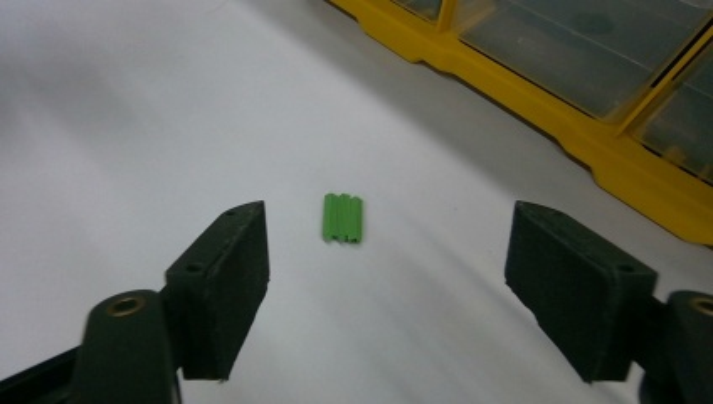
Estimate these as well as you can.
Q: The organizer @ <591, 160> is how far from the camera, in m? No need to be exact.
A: ~0.20 m
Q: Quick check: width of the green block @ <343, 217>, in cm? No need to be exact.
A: ~2 cm
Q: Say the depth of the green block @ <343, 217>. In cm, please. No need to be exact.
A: ~18 cm
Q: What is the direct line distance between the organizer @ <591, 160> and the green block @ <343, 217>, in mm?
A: ~137 mm
